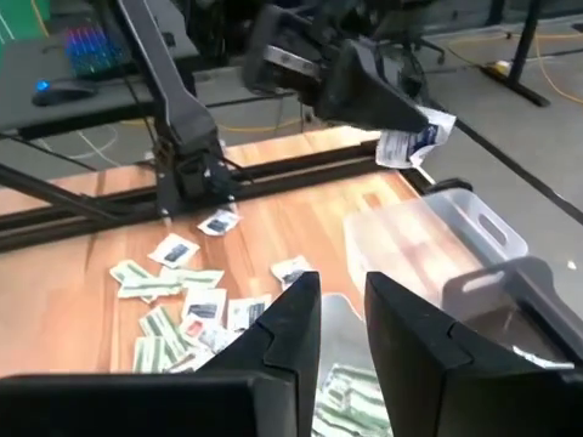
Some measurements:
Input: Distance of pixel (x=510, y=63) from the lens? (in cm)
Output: Maybe 325.7cm.
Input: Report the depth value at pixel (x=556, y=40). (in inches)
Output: Depth: 147.3in.
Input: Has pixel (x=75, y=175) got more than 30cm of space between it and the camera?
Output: yes
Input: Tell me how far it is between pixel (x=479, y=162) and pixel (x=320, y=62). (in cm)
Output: Roughly 222.9cm in a straight line.
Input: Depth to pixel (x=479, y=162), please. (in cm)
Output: Looks like 221.8cm.
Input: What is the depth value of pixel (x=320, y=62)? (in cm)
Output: The depth is 27.5cm.
